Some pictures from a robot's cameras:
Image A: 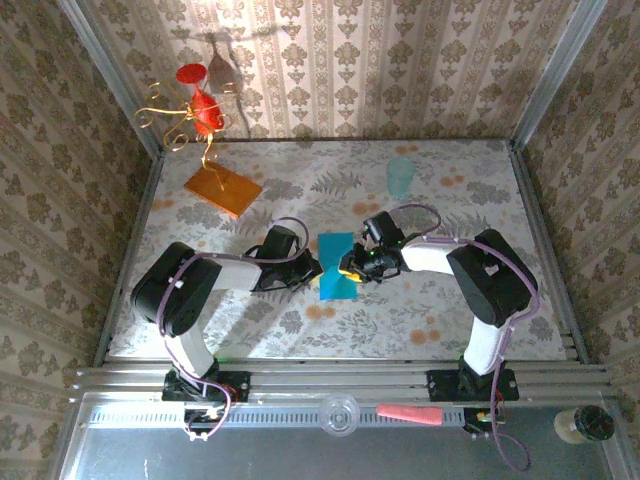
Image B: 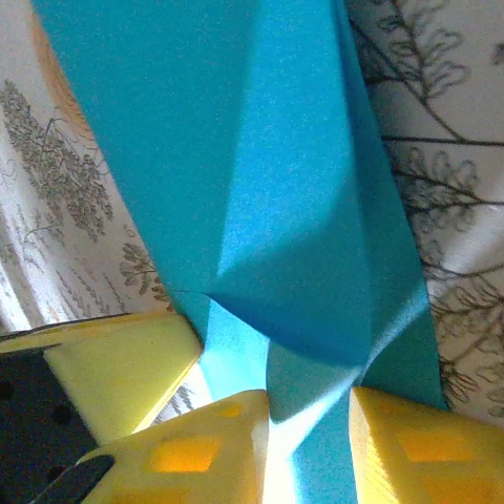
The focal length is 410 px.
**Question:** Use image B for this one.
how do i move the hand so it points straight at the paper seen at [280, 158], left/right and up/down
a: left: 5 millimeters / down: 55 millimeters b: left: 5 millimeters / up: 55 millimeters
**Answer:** b

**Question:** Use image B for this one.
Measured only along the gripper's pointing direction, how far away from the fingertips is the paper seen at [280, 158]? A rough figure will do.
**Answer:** 6 millimeters

